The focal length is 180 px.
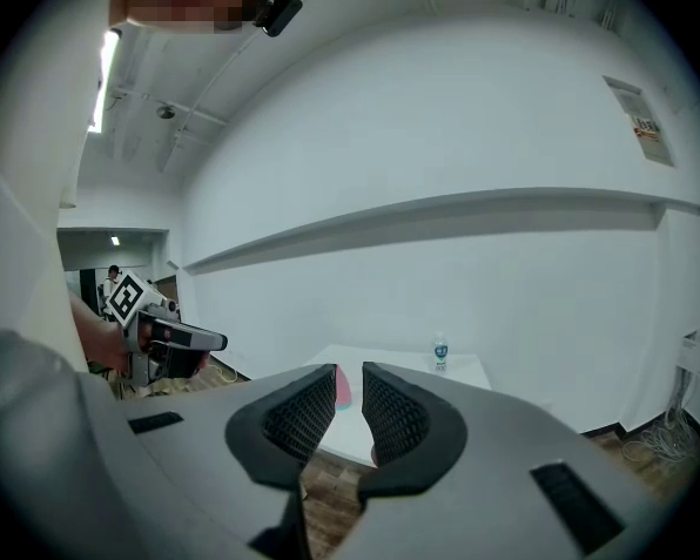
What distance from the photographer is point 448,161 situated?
0.615 metres

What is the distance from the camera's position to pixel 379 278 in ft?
3.163

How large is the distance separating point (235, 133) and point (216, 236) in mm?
1141

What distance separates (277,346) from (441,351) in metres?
1.291

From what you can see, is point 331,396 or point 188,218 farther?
point 188,218

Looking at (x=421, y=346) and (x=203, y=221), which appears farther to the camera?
(x=203, y=221)

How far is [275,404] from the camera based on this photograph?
6.4 centimetres

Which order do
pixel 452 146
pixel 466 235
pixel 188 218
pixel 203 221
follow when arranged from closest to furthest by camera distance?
pixel 452 146
pixel 466 235
pixel 203 221
pixel 188 218

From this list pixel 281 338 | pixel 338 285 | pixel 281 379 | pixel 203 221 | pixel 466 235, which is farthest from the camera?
pixel 203 221

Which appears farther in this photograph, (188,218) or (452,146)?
(188,218)

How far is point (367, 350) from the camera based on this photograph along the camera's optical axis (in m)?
0.960

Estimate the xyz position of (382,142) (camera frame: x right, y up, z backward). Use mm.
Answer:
(160, 667, -732)

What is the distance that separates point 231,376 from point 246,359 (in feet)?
1.755

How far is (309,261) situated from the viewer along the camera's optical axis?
3.881 feet

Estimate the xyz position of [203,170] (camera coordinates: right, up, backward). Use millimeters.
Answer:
(-1968, 1467, -1756)

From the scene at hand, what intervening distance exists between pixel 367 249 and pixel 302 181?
1.858ft

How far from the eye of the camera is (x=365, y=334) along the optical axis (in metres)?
1.021

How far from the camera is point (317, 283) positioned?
1160 millimetres

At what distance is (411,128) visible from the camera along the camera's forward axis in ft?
2.165

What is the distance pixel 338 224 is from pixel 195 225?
219.0cm

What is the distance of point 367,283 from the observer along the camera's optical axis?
3.282 feet

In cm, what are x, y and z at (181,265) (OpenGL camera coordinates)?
(-284.0, 22.3, -232.9)

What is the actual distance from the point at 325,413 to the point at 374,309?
0.907 m
